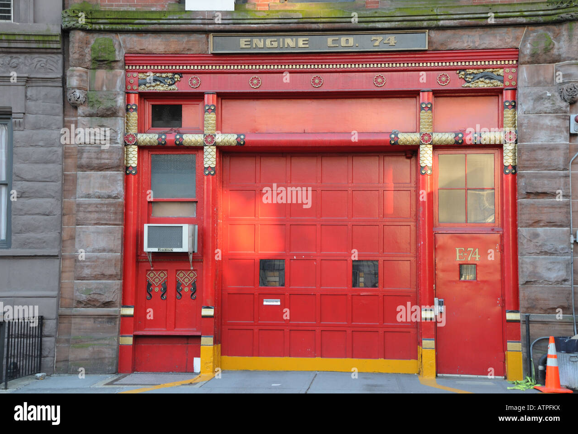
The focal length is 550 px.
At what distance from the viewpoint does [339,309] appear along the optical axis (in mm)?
9777

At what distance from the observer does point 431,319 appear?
9.33 m

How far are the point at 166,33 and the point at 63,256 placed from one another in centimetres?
434

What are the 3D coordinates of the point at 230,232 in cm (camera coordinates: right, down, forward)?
(-107, 27, 1002)

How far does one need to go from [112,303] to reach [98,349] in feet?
2.68

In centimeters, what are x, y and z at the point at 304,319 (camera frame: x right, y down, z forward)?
(27, 182, 980)

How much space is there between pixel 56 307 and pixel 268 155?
4583 millimetres

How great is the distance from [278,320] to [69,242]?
12.9 feet

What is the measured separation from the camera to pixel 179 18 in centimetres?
971

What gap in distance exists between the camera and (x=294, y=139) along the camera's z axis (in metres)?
9.69

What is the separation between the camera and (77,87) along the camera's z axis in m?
9.63

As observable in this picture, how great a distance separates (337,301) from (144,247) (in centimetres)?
351

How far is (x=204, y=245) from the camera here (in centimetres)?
966

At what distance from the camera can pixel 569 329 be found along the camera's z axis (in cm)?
890

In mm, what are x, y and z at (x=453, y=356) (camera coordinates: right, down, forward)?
(2800, 2367, 9386)

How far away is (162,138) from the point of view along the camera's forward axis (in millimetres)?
9796

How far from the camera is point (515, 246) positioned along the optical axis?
927 cm

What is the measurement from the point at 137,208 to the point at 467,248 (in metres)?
5.81
